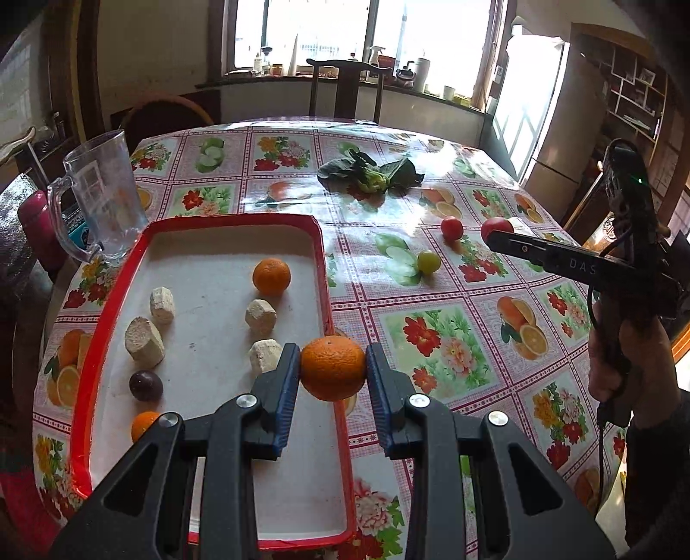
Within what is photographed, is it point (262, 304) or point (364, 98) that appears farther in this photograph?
point (364, 98)

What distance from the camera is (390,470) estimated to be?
15.2 centimetres

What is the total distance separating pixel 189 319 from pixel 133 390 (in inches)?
3.39

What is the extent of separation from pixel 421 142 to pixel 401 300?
445mm

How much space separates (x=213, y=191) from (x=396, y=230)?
26.9 cm

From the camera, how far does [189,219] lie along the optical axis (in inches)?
10.54

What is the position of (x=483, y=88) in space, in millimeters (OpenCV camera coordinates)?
(1068, -1361, 1254)

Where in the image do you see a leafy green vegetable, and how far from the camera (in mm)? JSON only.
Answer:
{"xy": [371, 172], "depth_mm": 373}

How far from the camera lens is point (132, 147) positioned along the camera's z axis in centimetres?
120.3

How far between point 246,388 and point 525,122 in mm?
1800

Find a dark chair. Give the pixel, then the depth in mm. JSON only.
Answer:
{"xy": [345, 86], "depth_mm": 1148}

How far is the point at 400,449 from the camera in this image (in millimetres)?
64

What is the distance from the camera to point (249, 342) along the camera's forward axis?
0.687 ft

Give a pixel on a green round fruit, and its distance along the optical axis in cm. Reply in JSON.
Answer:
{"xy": [428, 262], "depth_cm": 27.9}

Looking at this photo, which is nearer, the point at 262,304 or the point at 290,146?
the point at 262,304

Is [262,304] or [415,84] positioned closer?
[262,304]

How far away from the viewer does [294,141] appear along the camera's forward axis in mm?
427

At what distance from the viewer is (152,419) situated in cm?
12.7

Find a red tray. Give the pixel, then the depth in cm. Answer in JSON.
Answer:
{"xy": [233, 221], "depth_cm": 27.8}

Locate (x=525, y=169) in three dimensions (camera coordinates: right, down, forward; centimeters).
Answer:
(112.8, -65.5, 113.8)

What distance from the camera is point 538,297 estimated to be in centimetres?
28.7

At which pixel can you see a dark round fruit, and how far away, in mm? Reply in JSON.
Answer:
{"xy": [145, 384], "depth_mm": 149}

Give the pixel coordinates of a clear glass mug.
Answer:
(105, 194)
